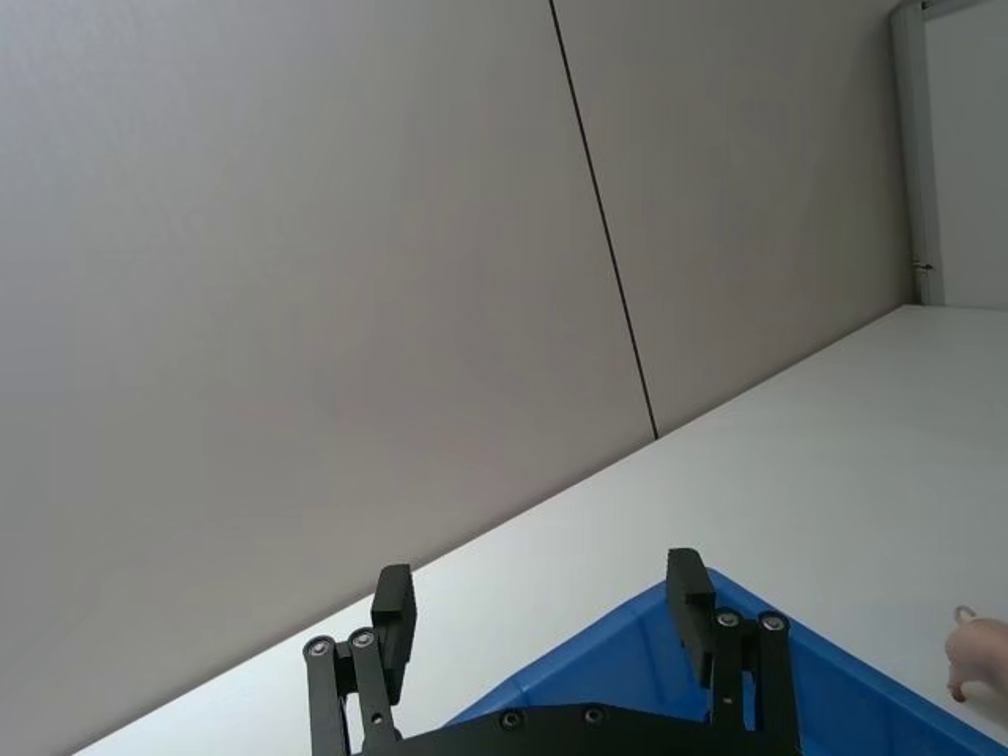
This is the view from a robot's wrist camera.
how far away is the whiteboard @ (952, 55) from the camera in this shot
64.2 centimetres.
